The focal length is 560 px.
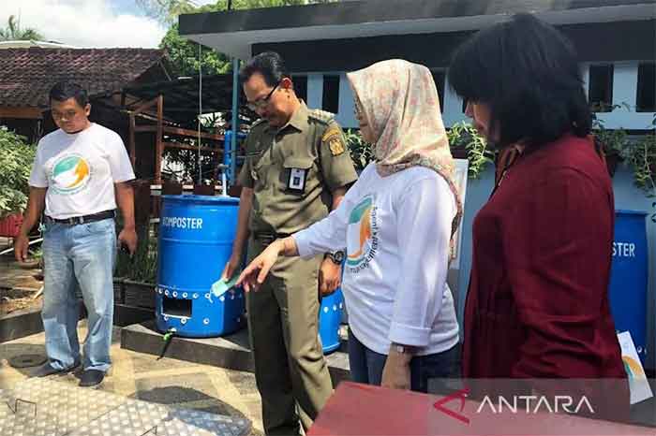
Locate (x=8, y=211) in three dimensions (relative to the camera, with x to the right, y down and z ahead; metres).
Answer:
(-3.14, -0.06, 5.51)

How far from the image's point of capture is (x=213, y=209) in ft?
11.7

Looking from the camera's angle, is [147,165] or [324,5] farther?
[147,165]

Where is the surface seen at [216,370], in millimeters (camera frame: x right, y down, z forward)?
(-710, 966, 3553)

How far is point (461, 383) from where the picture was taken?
3.68 feet

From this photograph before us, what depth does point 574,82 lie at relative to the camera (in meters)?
1.01

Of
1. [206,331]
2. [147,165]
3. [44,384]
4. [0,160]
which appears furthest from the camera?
[147,165]

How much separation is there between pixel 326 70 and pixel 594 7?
2.04 metres

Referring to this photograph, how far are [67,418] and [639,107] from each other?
3.87 metres

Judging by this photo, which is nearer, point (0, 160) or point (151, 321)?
point (151, 321)

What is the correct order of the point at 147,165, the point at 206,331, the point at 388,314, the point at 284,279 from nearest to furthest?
the point at 388,314 < the point at 284,279 < the point at 206,331 < the point at 147,165

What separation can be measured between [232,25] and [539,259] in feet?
13.2

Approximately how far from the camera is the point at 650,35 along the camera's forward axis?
3693 mm

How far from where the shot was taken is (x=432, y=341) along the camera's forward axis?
4.84 feet

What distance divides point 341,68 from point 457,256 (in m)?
2.09

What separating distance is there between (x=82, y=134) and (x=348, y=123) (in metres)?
2.11

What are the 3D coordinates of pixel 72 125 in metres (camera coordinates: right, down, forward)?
(-1.44, -0.52, 3.15)

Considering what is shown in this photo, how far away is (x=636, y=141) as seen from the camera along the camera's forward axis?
3486 millimetres

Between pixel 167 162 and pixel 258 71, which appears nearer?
pixel 258 71

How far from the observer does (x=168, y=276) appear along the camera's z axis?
367cm

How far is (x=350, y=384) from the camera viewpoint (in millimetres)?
941

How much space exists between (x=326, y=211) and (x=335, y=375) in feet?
3.85

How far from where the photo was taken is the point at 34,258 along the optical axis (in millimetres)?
6516
